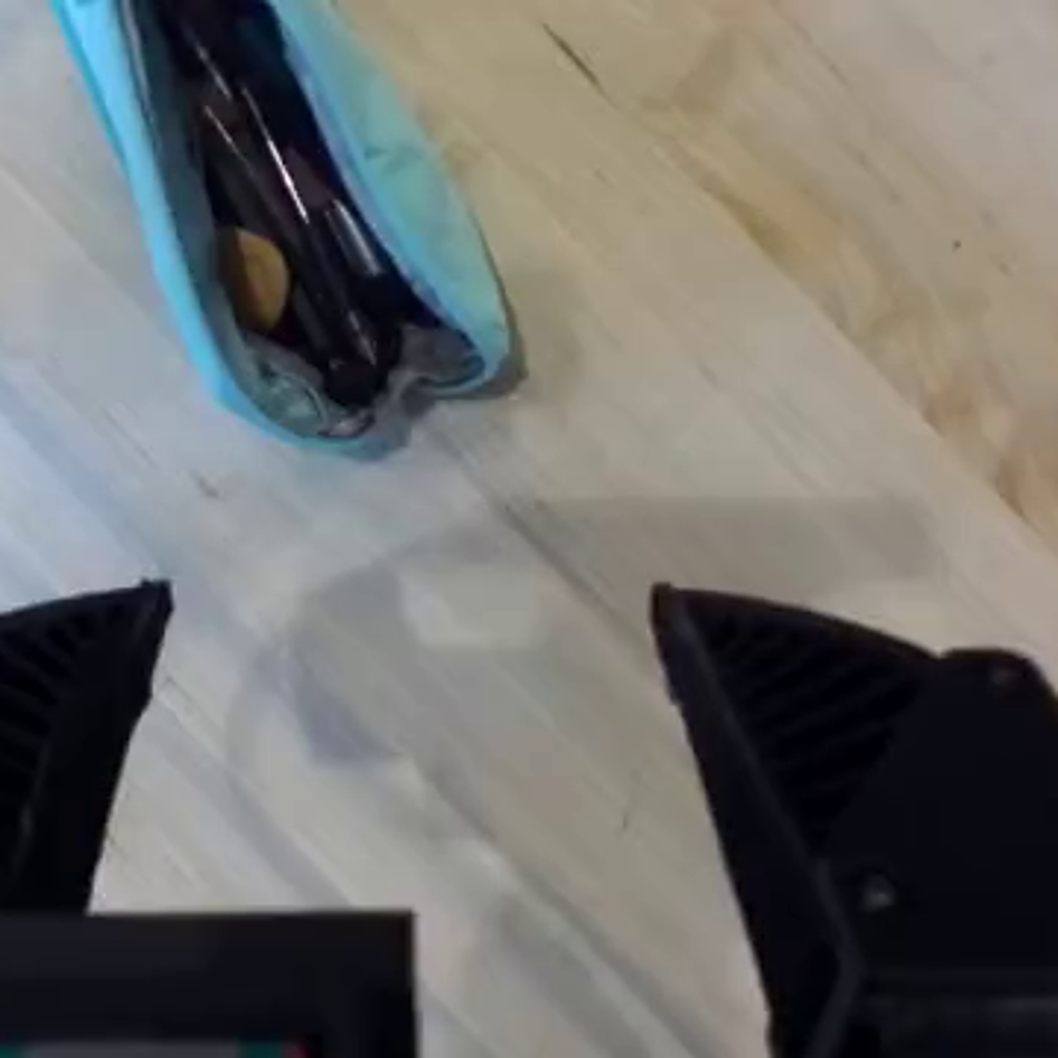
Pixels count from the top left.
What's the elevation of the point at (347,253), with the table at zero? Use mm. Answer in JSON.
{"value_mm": 34}
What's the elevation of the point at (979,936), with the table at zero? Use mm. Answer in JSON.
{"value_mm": 326}
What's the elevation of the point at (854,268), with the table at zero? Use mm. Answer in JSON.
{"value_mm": 0}
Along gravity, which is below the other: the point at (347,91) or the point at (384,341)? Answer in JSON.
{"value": "point at (384,341)"}
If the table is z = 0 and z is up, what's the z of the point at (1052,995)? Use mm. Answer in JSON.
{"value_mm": 330}
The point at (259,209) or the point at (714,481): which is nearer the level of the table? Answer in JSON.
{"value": "point at (714,481)"}
